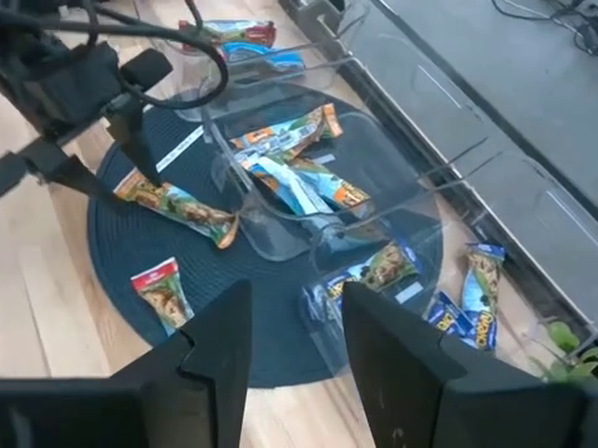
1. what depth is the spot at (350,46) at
approximately 574mm
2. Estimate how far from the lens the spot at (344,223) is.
approximately 414mm
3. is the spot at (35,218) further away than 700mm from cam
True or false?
false
